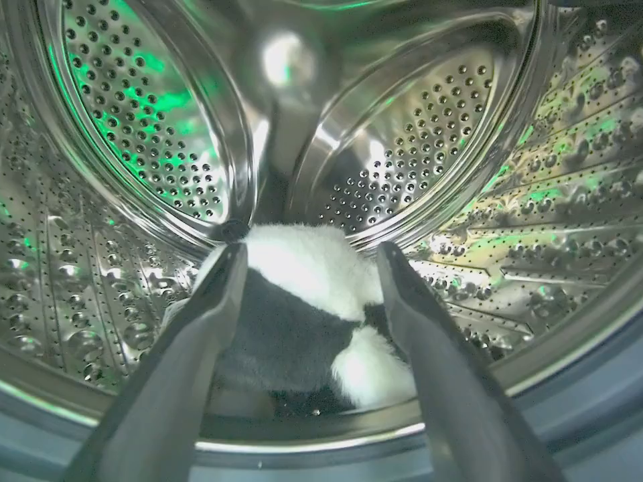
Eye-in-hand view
**Range to point x=71, y=408 in centimetres? Leave out the unit.**
15.7

**Depth reading at point x=624, y=458 in centimetres? Leave out the unit.**
10.0

**Next, the distance between point x=295, y=347 and point x=329, y=380. [centimetres] Leave out the unit.**
2.9

**Is point x=451, y=269 farther from the camera than point x=39, y=393, or is it the other way around?**
point x=451, y=269

**What is the Euclidean distance between point x=39, y=393 and point x=486, y=231 in centimetres? Leave out the unit.**
35.6

**I'd like to know the distance between point x=71, y=408 and point x=624, y=458. [centimetres] Leave out the unit.**
22.7

**Point x=329, y=380 is how far from the camera in centimetres? Leave out the unit.**
20.1

